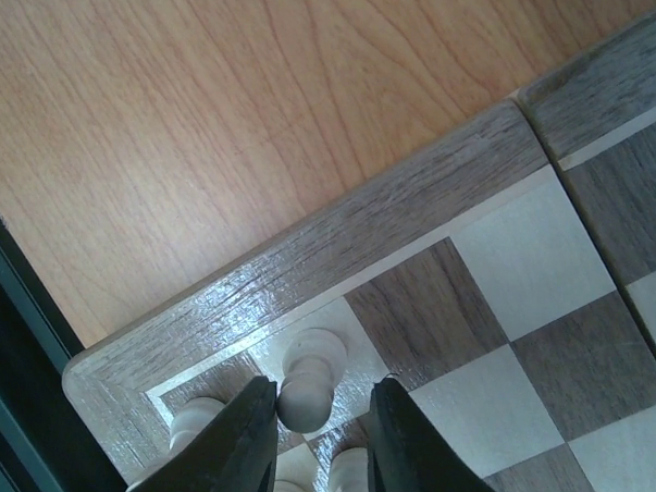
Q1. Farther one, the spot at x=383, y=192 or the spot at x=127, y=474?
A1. spot at x=127, y=474

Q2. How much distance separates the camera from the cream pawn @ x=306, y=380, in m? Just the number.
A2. 0.093

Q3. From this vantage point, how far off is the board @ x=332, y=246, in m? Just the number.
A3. 0.106

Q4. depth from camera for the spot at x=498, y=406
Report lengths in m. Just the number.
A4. 0.108

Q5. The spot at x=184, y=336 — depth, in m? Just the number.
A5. 0.114

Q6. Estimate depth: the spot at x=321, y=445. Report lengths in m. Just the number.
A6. 0.115

